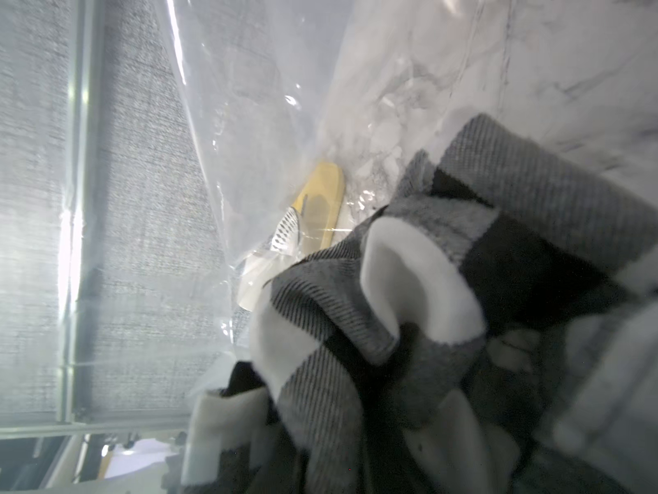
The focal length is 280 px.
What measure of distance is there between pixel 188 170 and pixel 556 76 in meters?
0.58

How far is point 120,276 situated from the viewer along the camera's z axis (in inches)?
23.44

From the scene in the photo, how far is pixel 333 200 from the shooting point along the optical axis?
0.38 m

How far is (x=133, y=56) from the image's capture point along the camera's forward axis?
46.7cm

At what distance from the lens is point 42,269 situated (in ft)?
1.80

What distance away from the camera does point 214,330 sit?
27.42 inches

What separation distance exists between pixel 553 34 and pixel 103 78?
619 millimetres

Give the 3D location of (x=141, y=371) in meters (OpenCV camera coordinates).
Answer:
(-0.459, 0.283, 0.690)

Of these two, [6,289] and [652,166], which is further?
[6,289]

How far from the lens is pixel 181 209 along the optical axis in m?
0.58

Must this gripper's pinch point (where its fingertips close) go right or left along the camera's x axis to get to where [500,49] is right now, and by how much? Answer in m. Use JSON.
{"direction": "right", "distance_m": 0.111}

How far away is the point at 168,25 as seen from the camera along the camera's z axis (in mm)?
466

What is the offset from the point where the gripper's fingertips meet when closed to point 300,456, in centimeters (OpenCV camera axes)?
(-0.8, -0.4, -3.3)

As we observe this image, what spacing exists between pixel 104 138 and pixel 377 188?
0.52 meters

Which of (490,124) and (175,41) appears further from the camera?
(175,41)

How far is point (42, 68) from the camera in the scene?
0.44 metres

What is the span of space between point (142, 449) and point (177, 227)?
366mm

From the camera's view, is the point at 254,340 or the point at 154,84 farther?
the point at 154,84

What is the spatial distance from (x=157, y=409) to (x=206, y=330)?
0.847ft

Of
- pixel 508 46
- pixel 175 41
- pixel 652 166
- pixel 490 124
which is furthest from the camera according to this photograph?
pixel 175 41

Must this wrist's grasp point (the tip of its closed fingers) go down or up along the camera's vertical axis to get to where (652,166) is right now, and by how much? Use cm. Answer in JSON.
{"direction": "up", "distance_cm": 7.7}

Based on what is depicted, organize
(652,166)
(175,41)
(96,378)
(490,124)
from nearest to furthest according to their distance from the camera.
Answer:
(490,124) < (652,166) < (175,41) < (96,378)

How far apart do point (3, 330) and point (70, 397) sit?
0.20 metres

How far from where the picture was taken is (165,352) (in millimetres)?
687

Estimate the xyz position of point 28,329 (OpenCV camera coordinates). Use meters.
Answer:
(-0.627, 0.160, 0.585)

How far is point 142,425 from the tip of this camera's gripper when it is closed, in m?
0.87

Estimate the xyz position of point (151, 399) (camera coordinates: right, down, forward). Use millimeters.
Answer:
(-456, 367, 726)
